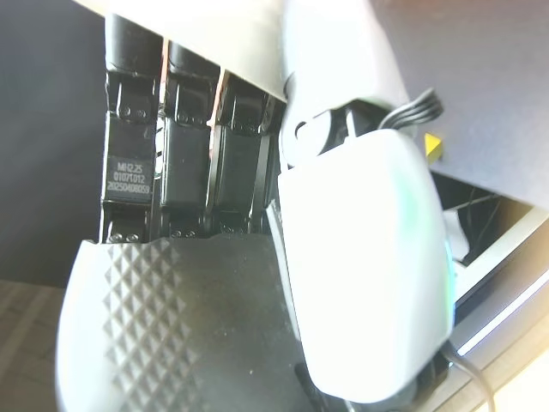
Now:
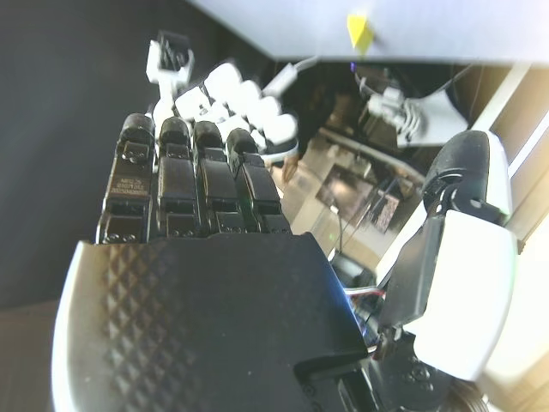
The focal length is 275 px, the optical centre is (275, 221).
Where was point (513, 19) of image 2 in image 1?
out of view
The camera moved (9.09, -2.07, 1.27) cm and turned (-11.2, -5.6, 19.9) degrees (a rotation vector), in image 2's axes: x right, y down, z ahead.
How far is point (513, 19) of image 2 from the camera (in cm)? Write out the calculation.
In image 1: out of view, so can't triangulate
Depth by eye ≈ 19.4 cm
